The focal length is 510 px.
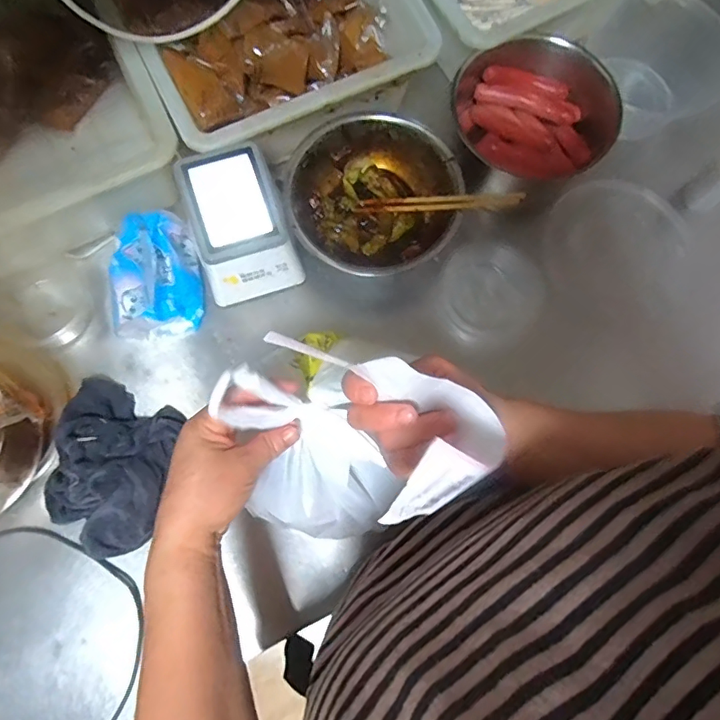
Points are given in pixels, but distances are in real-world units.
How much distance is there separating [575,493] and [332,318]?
37.7cm

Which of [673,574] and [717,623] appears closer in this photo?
[717,623]

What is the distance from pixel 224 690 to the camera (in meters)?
0.31

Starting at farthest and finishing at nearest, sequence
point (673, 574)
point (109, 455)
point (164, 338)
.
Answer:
point (164, 338) → point (109, 455) → point (673, 574)

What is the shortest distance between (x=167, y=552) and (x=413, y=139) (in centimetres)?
46.5

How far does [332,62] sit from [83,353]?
421 millimetres

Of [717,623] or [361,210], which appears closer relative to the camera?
[717,623]

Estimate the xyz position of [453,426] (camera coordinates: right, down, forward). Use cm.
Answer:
(6.0, 4.3, 33.0)

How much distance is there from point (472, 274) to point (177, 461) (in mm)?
387

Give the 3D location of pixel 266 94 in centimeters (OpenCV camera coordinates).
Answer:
(-10.8, -30.8, 59.7)

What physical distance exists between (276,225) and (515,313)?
11.57 inches

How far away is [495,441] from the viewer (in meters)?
0.33

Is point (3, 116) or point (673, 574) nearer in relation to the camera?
point (673, 574)

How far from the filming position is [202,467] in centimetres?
34.8

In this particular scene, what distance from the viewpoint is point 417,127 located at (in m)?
0.55

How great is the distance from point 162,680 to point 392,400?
21.6 cm

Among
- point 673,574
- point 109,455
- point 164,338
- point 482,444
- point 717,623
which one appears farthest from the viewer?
point 164,338

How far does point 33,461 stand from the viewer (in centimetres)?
50.1

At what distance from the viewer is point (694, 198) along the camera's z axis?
59.9cm

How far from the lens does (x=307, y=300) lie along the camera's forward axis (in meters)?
0.59

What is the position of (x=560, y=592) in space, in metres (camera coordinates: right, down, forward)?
(0.087, 0.101, 0.223)

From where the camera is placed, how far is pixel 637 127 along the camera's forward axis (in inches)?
24.13

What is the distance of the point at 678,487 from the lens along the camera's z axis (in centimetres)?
25.0
